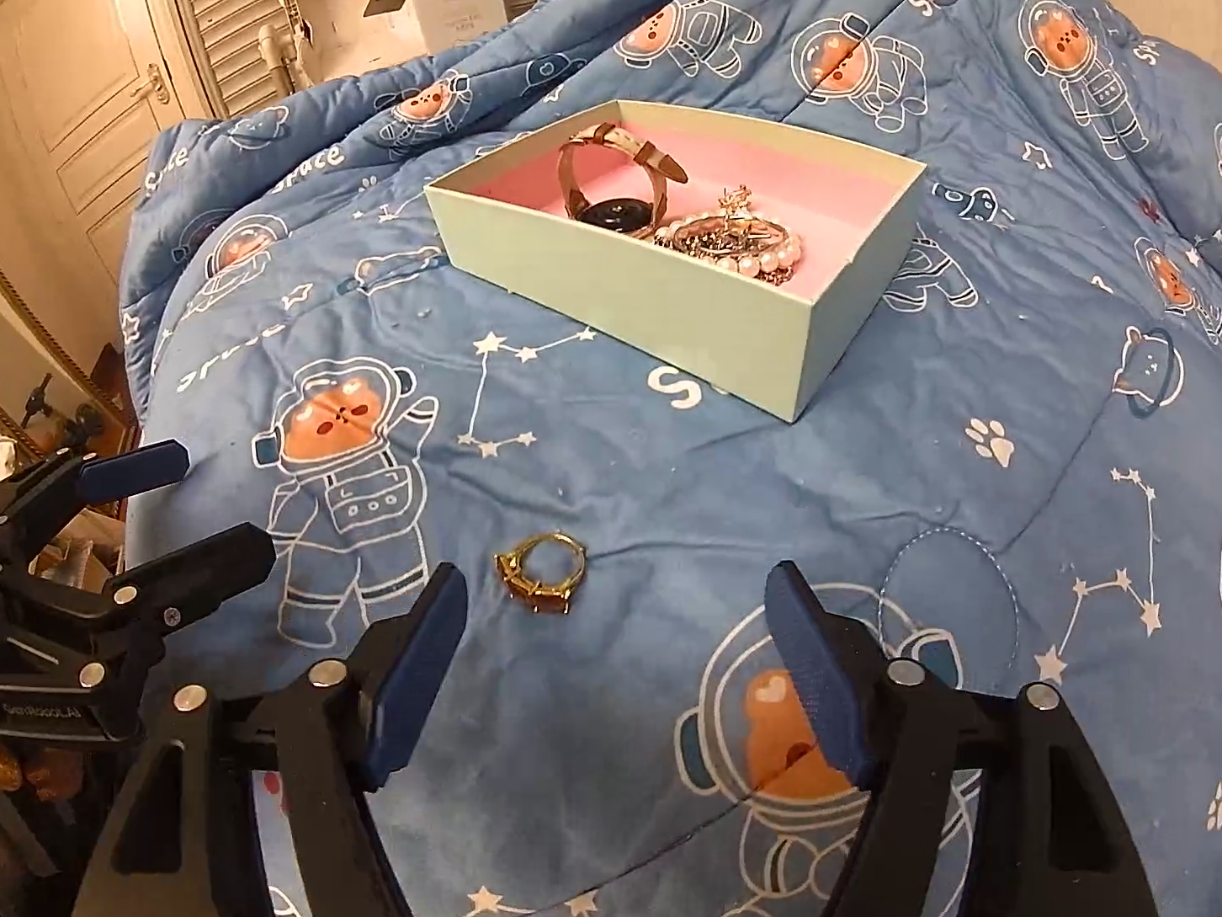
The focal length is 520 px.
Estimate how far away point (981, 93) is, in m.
0.247
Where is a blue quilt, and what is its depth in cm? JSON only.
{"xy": [1038, 475], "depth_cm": 13.8}
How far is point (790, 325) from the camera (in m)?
0.137
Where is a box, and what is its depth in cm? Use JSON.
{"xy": [762, 342], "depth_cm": 14.9}
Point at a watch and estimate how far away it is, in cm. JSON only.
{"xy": [631, 216], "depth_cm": 25.2}
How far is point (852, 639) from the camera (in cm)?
8.1
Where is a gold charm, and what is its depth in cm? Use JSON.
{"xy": [542, 596], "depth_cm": 13.4}
